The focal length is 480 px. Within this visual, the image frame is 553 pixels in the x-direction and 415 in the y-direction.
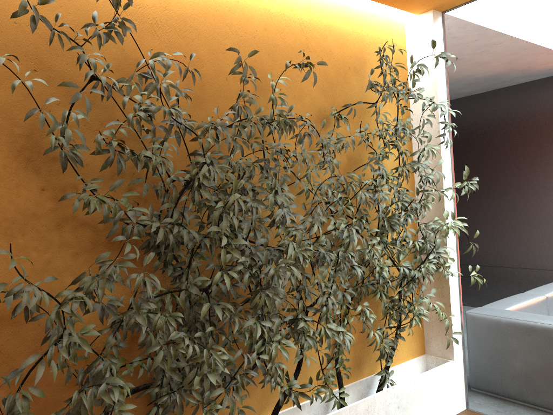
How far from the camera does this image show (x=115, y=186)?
2036mm

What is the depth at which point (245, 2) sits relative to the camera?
111 inches

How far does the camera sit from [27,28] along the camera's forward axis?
6.89ft

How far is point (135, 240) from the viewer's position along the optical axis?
2361mm

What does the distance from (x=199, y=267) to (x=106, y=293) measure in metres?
0.50

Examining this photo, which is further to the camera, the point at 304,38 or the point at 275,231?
the point at 304,38

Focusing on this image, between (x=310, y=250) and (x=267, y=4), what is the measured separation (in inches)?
61.5

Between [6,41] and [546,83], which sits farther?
[546,83]

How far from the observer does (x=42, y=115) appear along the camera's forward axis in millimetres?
1964

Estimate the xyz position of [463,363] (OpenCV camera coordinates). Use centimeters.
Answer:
(141, 118, 361)

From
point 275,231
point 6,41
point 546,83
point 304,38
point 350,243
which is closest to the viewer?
point 6,41

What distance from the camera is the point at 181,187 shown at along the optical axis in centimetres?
252

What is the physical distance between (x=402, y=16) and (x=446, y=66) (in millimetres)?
758

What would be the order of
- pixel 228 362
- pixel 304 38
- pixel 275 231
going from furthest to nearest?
1. pixel 304 38
2. pixel 275 231
3. pixel 228 362

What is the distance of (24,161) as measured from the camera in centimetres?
208

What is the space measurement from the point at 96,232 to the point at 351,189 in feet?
5.71

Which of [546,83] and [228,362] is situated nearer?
[228,362]

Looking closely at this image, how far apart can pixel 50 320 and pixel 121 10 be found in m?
1.53

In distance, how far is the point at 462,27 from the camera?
3955mm

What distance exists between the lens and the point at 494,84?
20.0 feet

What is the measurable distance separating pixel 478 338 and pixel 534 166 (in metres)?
3.19

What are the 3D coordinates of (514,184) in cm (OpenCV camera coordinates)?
(313, -30, 629)

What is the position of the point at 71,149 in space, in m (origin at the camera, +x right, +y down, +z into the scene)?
(-0.88, -0.25, 2.06)
